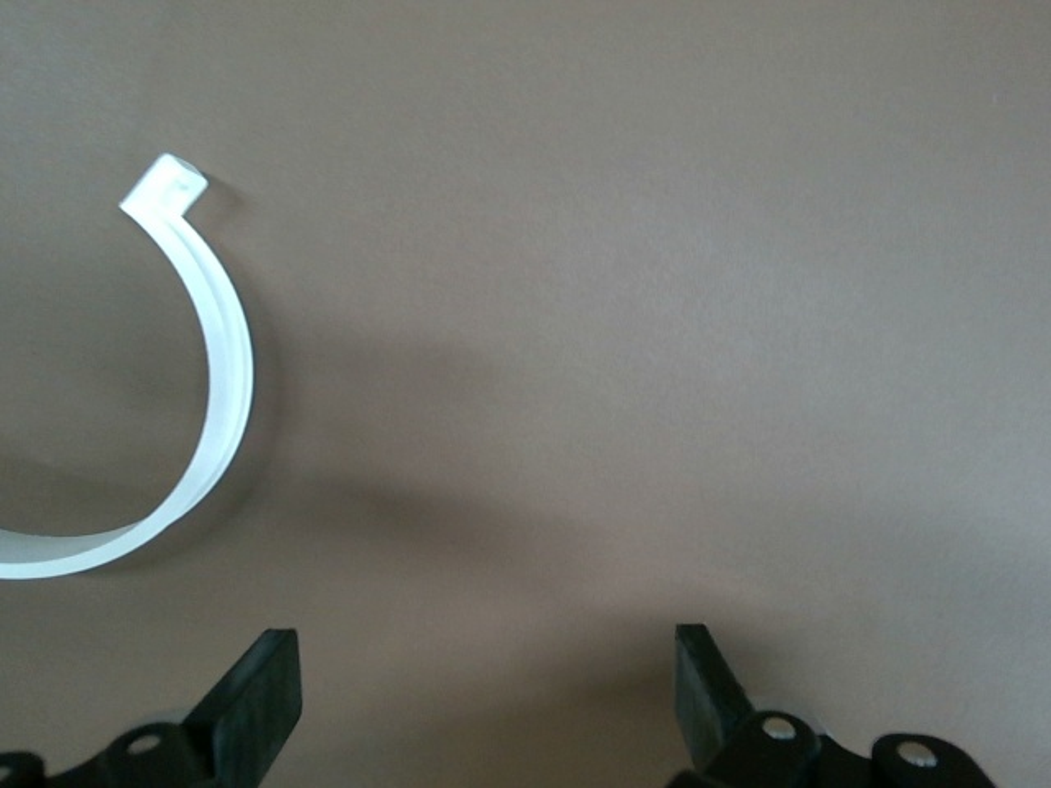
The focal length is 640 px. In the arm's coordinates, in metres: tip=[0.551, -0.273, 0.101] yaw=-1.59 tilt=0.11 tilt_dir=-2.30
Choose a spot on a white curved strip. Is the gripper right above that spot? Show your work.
White curved strip: at (212, 378)
Going straight down, the gripper lands at: (484, 506)
Error right in the image: about -0.099 m
Error up in the image: about 0.061 m
Image right, in the arm's axes = (cos(yaw), sin(yaw)) = (cos(-1.59), sin(-1.59)) = (-0.019, -1.000)
Image up, in the arm's axes = (-sin(yaw), cos(yaw)) = (1.000, -0.019)
Move = error right * image right + error up * image up = -0.099 * (-0.019, -1.000) + 0.061 * (1.000, -0.019) = (0.063, 0.098) m
New position = tip + move = (0.551, -0.273) + (0.063, 0.098) = (0.614, -0.175) m
Length of the move = sqrt(0.063^2 + 0.098^2) = 0.117 m
Lined up (within 0.02 m)? 0.117 >= 0.02, so no
